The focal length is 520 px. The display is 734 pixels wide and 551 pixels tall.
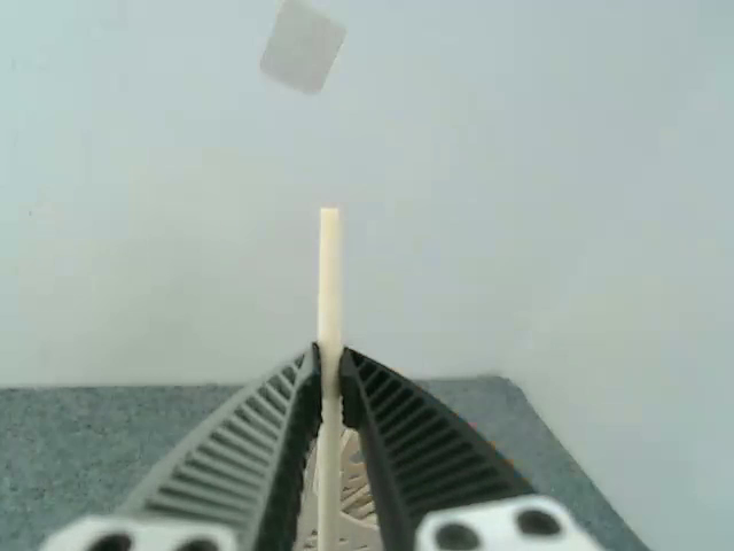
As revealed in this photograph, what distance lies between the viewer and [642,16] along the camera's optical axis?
1.730 ft

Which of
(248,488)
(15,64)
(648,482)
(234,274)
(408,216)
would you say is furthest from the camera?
(648,482)

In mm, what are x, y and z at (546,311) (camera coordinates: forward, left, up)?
(795, -278, -53)

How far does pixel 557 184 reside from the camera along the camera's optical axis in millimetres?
632

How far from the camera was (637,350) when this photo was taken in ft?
2.277

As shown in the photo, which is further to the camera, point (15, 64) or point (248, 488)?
point (15, 64)

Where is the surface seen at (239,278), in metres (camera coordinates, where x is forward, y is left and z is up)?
(0.519, 0.126, -0.001)

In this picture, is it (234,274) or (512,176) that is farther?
(512,176)

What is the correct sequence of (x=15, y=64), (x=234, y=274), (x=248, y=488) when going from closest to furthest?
1. (x=248, y=488)
2. (x=15, y=64)
3. (x=234, y=274)

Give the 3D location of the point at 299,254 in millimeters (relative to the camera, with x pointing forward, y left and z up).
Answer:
(532, 67, 23)

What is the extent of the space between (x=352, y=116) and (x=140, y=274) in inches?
9.42

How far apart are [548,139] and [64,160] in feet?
1.559

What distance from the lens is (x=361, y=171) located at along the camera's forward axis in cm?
50.3

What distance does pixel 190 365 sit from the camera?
56.1 centimetres

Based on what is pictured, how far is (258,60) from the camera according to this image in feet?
1.321

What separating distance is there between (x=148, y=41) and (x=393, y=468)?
37.3 centimetres

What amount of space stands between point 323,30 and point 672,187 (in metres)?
0.505

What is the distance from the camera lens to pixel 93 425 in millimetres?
493

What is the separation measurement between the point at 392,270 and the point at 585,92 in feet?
0.928

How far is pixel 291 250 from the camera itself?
526 millimetres

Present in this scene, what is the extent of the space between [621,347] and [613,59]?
1.234 ft

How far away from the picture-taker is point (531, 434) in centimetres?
78.9

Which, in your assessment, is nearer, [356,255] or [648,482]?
[356,255]
